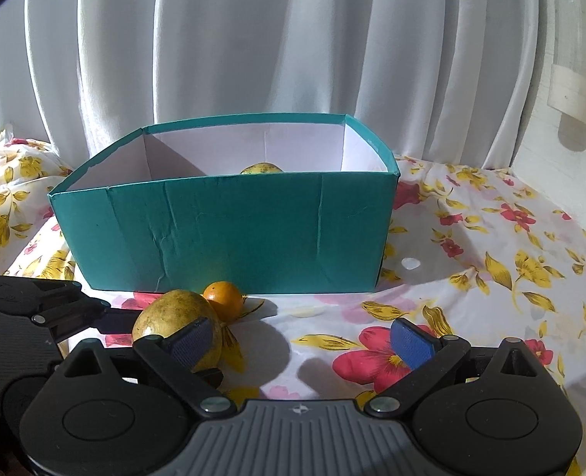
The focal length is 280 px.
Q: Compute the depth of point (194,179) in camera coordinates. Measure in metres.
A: 0.171
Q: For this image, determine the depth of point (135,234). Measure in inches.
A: 7.7
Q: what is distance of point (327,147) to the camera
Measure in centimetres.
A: 36.1
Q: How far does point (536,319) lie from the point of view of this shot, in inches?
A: 7.7
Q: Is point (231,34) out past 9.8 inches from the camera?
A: yes
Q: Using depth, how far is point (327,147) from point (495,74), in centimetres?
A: 39.3
